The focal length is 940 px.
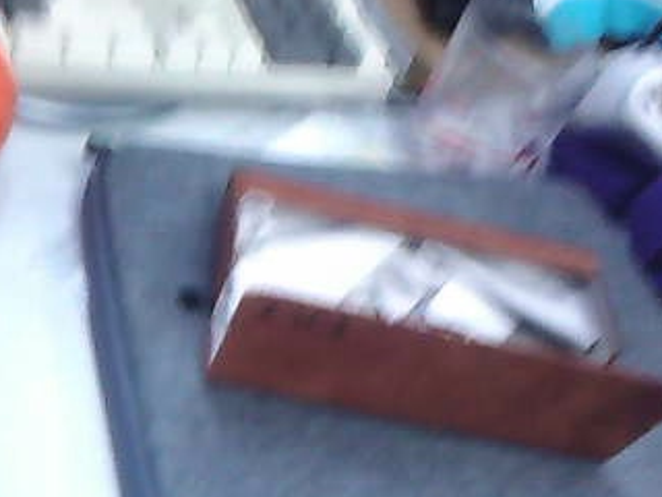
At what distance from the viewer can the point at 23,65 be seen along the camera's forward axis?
42.0 centimetres

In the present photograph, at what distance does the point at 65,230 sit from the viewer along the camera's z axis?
15.60 inches

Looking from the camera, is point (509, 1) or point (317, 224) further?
point (509, 1)

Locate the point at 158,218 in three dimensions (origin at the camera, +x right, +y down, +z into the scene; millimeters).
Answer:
(-71, -13, 385)

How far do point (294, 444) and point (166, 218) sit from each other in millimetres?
114

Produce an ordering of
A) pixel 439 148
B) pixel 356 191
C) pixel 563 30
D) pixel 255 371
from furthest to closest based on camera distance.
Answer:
1. pixel 563 30
2. pixel 439 148
3. pixel 356 191
4. pixel 255 371

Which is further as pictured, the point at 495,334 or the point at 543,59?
the point at 543,59

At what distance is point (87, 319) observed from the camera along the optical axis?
36.5cm

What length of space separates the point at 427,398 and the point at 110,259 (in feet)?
0.435

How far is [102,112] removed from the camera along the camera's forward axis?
0.454 meters

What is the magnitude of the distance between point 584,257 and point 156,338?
188 millimetres

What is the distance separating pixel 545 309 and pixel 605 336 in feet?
0.082

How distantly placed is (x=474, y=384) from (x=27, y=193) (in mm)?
209

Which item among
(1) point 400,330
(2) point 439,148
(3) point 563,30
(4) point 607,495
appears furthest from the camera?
(3) point 563,30

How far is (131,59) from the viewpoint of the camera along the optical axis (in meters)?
0.451

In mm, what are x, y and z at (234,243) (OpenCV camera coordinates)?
(-36, -2, 347)

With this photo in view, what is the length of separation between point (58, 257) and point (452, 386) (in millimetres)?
169

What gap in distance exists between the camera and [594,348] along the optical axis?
1.261 feet

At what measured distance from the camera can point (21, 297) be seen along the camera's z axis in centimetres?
36.1

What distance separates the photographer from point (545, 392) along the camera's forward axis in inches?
13.28

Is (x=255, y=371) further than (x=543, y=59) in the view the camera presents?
No

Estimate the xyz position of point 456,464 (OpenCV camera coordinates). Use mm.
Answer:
(46, 81, 352)

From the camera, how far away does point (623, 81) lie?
1.901 ft
